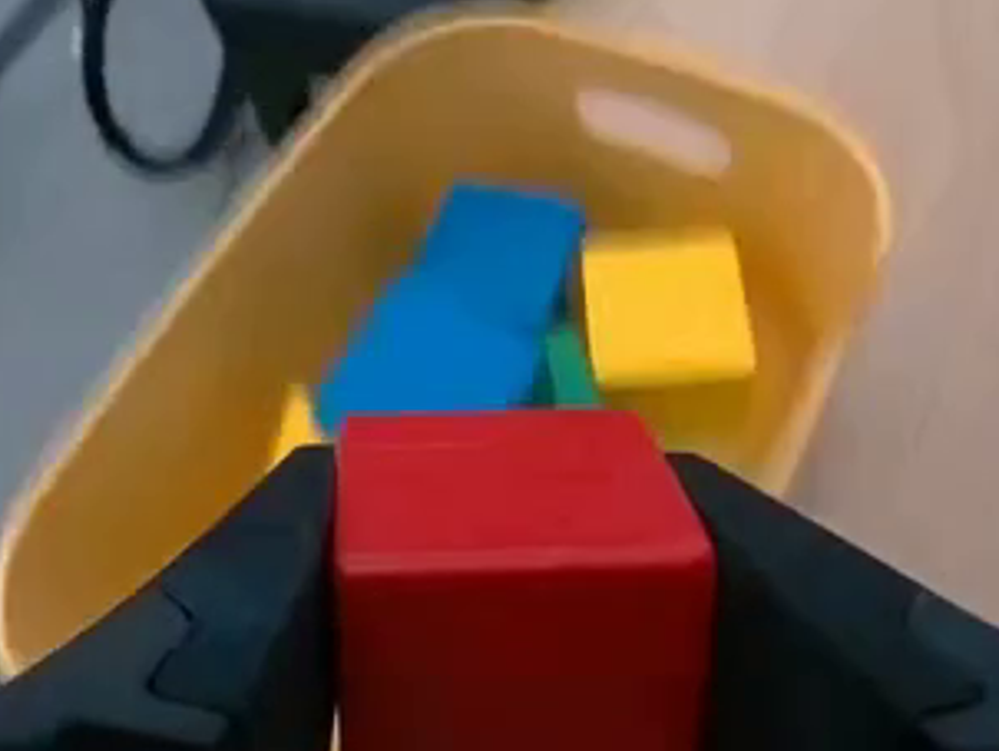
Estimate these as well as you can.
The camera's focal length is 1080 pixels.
> Cropping away the half of the image with the yellow cube at (669, 329), which half would be kept, left or right?
Left
> If you flipped this picture across its vertical axis, on which side of the blue block at (507, 233) would the yellow cube at (669, 329) be: right or left?
Left
> Leaving out the nearer of the blue block at (507, 233) and the red block at (521, 544) to the camera, is the red block at (521, 544) the one left?
No
